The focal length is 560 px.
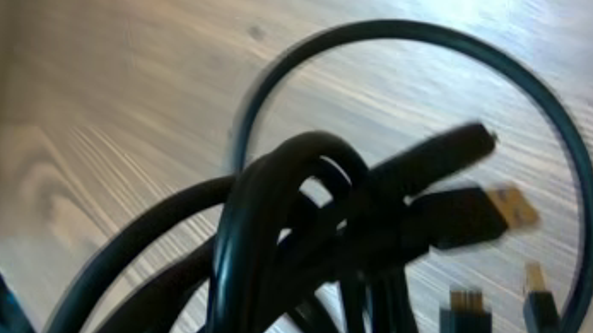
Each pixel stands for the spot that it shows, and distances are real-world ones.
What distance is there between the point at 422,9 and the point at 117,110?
0.31 metres

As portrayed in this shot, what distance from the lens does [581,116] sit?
241 millimetres

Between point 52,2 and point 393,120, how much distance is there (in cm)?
45.8

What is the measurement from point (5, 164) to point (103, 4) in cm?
31.9

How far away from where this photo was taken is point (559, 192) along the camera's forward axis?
0.811ft

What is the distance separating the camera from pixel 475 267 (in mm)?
272

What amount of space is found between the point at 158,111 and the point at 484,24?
0.27 meters

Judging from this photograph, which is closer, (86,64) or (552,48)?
(552,48)

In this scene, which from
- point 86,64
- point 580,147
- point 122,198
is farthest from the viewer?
point 86,64

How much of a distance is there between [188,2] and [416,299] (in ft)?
0.89

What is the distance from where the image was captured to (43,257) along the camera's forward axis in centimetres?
62.0

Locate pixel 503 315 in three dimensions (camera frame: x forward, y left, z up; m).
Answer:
(0.265, -0.092, -0.067)

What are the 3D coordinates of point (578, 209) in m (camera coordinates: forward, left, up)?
(0.243, -0.114, -0.017)

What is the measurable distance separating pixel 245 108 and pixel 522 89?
0.18m

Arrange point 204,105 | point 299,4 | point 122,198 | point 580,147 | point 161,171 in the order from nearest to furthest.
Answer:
point 580,147
point 299,4
point 204,105
point 161,171
point 122,198

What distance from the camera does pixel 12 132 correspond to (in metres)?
0.68

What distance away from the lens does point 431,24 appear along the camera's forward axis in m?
0.28

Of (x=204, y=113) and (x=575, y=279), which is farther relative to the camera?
(x=204, y=113)

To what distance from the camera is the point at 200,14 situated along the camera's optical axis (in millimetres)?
406

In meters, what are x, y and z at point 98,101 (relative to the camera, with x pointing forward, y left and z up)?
(0.516, 0.192, 0.063)

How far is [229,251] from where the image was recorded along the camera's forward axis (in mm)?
94

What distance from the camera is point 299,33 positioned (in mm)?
341

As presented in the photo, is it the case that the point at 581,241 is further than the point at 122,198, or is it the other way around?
the point at 122,198
